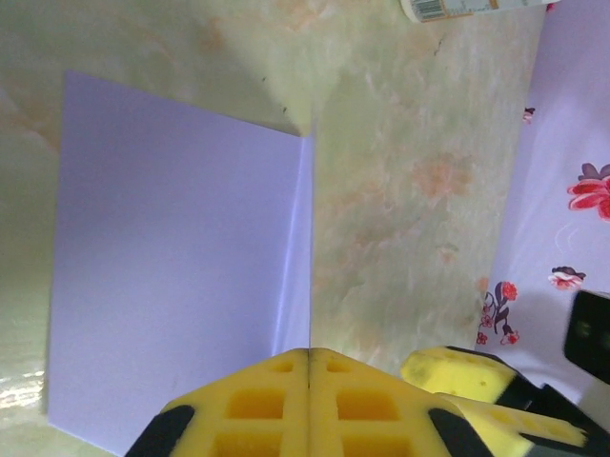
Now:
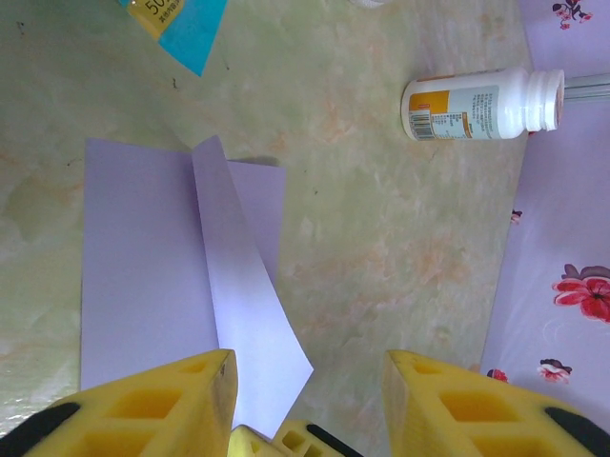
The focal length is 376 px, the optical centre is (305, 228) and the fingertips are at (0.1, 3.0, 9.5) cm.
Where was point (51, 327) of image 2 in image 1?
out of view
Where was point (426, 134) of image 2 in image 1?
[433, 11]
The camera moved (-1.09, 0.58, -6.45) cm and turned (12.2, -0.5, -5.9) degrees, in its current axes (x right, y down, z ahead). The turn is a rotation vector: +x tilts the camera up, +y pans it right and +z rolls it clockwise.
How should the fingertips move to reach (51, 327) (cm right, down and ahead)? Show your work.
Same point in image 1: out of view, so can't triangulate
Depth by eye ≈ 13.3 cm
Right of the camera ≈ -9.1 cm
Down from the camera ≈ 3.6 cm
From the fingertips = (right, down, depth) − fingertips = (-9.1, 3.6, 13.3) − (0.1, 3.0, 9.5) = (-9.2, 0.6, 3.8) cm
Between the fingers? no
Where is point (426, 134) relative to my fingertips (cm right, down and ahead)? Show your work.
Same point in image 1: (433, 11)
Lens distortion: small
Without the rotation = (433, 11) rotated by (-12.2, 0.5, 5.9) degrees = (441, 119)
Shift in x = 441 − 426 = 15 px
Pixels from centre = 441 − 305 = 136 px
Depth = (focal length × move right − pixels from centre × move ahead) ÷ shift = (376 × (-1.09) − 136 × (-6.45)) ÷ 15 = (-409.84 − (-877.2)) ÷ 15 = 467.36 ÷ 15 = 31.2 cm
Right of the camera = (x − centre x) × depth ÷ focal length = (426 − 305) × 31.2 ÷ 376 = 10.0 cm
Down from the camera = (y − centre y) × depth ÷ focal length = (134 − 228) × 31.2 ÷ 376 = -7.8 cm
From the fingertips = (right, down, depth) − fingertips = (10.0, -7.8, 31.2) − (0.1, 3.0, 9.5) = (9.9, -10.8, 21.7) cm
Between the fingers? no
